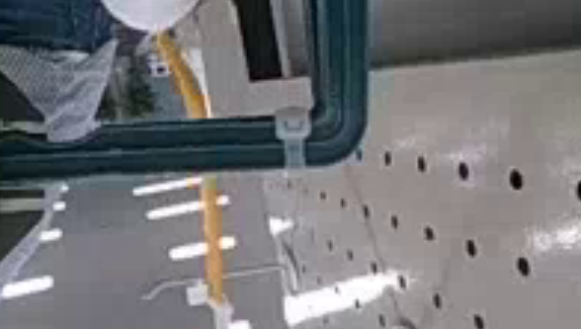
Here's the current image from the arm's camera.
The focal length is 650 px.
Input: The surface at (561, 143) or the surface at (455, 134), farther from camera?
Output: surface at (455, 134)
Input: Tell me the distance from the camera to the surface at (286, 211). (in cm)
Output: 44.5
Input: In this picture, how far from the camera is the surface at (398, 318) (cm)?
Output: 30.5
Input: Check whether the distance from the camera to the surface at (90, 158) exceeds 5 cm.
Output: Yes
